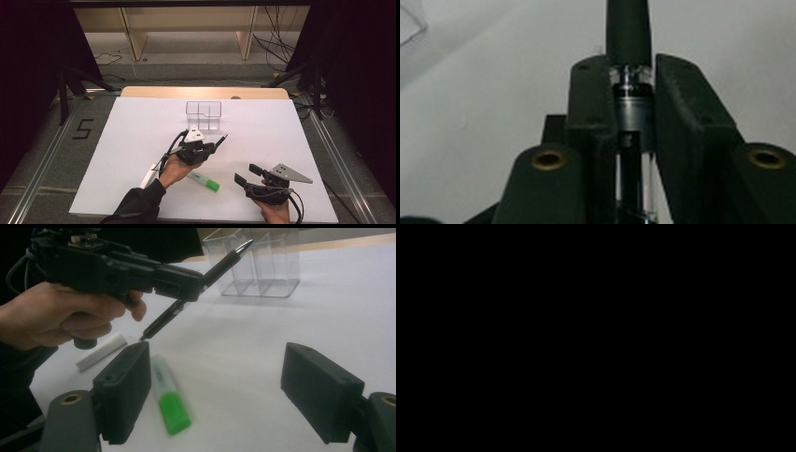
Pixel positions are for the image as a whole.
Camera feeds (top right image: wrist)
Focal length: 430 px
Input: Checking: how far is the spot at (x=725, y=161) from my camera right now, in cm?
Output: It's roughly 7.2 cm from the lens.
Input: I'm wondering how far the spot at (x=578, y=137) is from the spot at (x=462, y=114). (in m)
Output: Close to 0.155 m.
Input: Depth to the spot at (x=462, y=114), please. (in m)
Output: About 0.213 m from the camera.
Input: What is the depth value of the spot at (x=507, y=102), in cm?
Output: Close to 22.0 cm.
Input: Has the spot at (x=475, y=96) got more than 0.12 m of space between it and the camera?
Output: yes
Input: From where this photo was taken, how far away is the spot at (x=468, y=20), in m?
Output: Roughly 0.247 m.
